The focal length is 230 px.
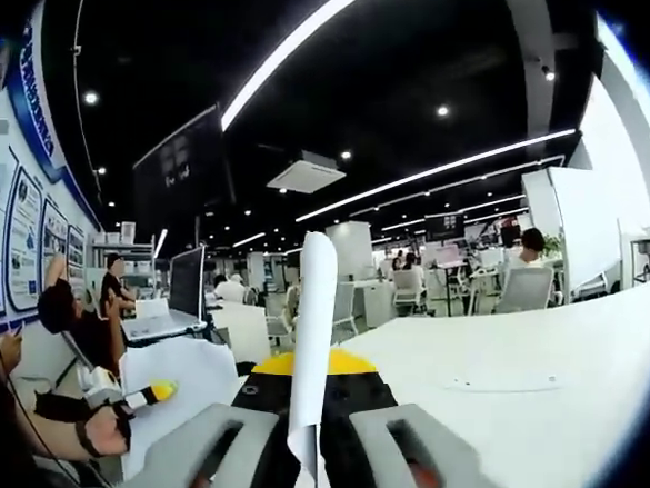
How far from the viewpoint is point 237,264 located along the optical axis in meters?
4.793

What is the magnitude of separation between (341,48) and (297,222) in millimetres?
3837

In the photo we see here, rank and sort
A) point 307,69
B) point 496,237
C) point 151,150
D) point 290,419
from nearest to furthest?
point 290,419 → point 151,150 → point 307,69 → point 496,237

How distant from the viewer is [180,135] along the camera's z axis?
0.673m

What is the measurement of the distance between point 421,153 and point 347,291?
8.665ft

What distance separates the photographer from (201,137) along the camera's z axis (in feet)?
2.136

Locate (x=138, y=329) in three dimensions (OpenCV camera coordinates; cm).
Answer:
(-57.7, 26.9, 52.1)

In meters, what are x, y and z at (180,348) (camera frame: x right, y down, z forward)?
(-0.254, 0.187, 0.328)

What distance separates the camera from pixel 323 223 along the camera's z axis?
5.447 metres

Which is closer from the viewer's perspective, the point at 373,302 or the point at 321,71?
the point at 321,71

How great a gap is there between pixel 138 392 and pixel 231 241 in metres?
4.967

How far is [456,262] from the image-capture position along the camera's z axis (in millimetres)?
2697

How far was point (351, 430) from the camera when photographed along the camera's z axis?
51 millimetres

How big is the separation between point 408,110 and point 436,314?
10.429 ft

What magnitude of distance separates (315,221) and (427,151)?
2.895 m

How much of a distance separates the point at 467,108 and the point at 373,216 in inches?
135.90

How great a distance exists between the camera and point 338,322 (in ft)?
6.821

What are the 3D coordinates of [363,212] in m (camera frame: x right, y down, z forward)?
(0.918, -0.732, 5.453)

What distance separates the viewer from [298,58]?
1667mm

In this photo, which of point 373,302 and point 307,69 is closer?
point 307,69

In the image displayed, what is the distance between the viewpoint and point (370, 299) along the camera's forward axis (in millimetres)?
3654

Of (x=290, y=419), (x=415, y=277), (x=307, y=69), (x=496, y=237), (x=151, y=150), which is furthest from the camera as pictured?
(x=496, y=237)
